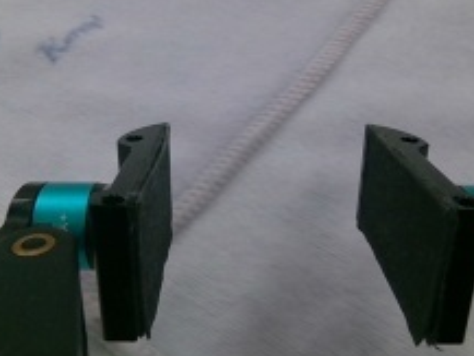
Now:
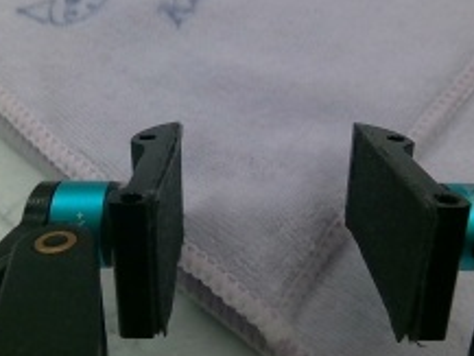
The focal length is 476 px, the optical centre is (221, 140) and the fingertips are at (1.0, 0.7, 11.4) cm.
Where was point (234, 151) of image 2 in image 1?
[85, 167]
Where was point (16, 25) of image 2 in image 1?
out of view
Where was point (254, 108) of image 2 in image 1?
[107, 129]
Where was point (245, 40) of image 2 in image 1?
[108, 72]
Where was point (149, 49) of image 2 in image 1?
[26, 84]
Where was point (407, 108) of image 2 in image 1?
[233, 121]
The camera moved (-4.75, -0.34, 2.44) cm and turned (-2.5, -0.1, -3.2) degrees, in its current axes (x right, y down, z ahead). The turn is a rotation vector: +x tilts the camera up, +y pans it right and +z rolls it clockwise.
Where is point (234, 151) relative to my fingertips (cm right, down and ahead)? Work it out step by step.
Same point in image 1: (85, 167)
Lens distortion: small
With the camera's turn undone = (85, 167) rotated by (2.5, 0.1, 3.2) degrees = (85, 139)
Parallax in x = 85 − 234 = -149 px
Pixels from centre = 85 − 221 = -136 px
Depth = (focal length × move right − pixels from centre × move ahead) / parallax = (476 × (-4.75) − (-136) × 2.44) / (-149) = (-2261 − (-331.84)) / (-149) = -1929.16 / (-149) = 12.9 cm
Right of the camera = (x − centre x) × depth / focal length = (234 − 221) × 12.9 / 476 = 0.4 cm
Down from the camera = (y − centre y) × depth / focal length = (151 − 140) × 12.9 / 476 = 0.3 cm
Offset = (right, down, depth) − fingertips = (0.4, 0.3, 12.9) − (1.0, 0.7, 11.4) = (-0.6, -0.4, 1.5) cm
Between the fingers? no
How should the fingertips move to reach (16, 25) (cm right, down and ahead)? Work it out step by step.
Same point in image 1: out of view, so can't triangulate
Estimated depth ≈ 15.4 cm
Right of the camera = (x − centre x) × depth / focal length = (16 − 221) × 15.4 / 476 = -6.6 cm
Down from the camera = (y − centre y) × depth / focal length = (25 − 140) × 15.4 / 476 = -3.7 cm
Offset = (right, down, depth) − fingertips = (-6.6, -3.7, 15.4) − (1.0, 0.7, 11.4) = (-7.6, -4.4, 4.0) cm
Between the fingers? no
